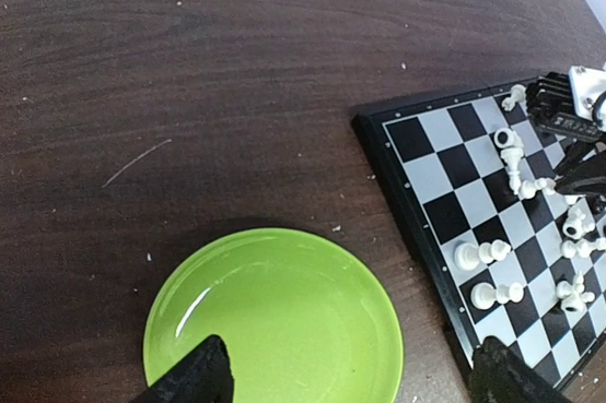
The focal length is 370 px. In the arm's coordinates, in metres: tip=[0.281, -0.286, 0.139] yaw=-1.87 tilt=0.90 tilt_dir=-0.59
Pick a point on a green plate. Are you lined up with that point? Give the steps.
Green plate: pixel (303, 318)
Spot straight below the gripper: (279, 338)
Offset right in the picture ≈ 0.014 m
Offset up in the picture ≈ 0.013 m
Picture right, in the arm's axes = (cos(yaw), sin(yaw)) = (cos(-1.87), sin(-1.87)) = (-0.295, -0.956)
Picture up, in the arm's axes = (-sin(yaw), cos(yaw)) = (0.956, -0.295)
Move = offset right × picture right + offset up × picture up = 0.014 × (-0.295, -0.956) + 0.013 × (0.956, -0.295) = (0.008, -0.017) m
Goal = tip + move = (0.281, -0.286) + (0.008, -0.017) = (0.289, -0.303) m
Distance to move = √(0.008² + (-0.017)²) = 0.019 m
Lined up (within 0.02 m)? 0.019 < 0.02, so yes
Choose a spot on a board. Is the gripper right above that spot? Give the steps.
Board: pixel (430, 149)
Spot straight below the gripper: (279, 338)
Offset right in the picture ≈ 0.101 m
Offset up in the picture ≈ 0.135 m
Picture right, in the arm's axes = (cos(yaw), sin(yaw)) = (cos(-1.87), sin(-1.87)) = (-0.295, -0.956)
Picture up, in the arm's axes = (-sin(yaw), cos(yaw)) = (0.956, -0.295)
Move = offset right × picture right + offset up × picture up = 0.101 × (-0.295, -0.956) + 0.135 × (0.956, -0.295) = (0.099, -0.136) m
Goal = tip + move = (0.281, -0.286) + (0.099, -0.136) = (0.380, -0.422) m
Distance to move = √(0.099² + (-0.136)²) = 0.168 m
Lined up (within 0.02 m)? 0.168 ≥ 0.02, so no
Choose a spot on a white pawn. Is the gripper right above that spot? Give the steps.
White pawn: pixel (484, 296)
Spot straight below the gripper: (279, 338)
Offset right in the picture ≈ 0.134 m
Offset up in the picture ≈ 0.026 m
Picture right, in the arm's axes = (cos(yaw), sin(yaw)) = (cos(-1.87), sin(-1.87)) = (-0.295, -0.956)
Picture up, in the arm's axes = (-sin(yaw), cos(yaw)) = (0.956, -0.295)
Move = offset right × picture right + offset up × picture up = 0.134 × (-0.295, -0.956) + 0.026 × (0.956, -0.295) = (-0.015, -0.136) m
Goal = tip + move = (0.281, -0.286) + (-0.015, -0.136) = (0.266, -0.422) m
Distance to move = √((-0.015)² + (-0.136)²) = 0.137 m
Lined up (within 0.02 m)? 0.137 ≥ 0.02, so no
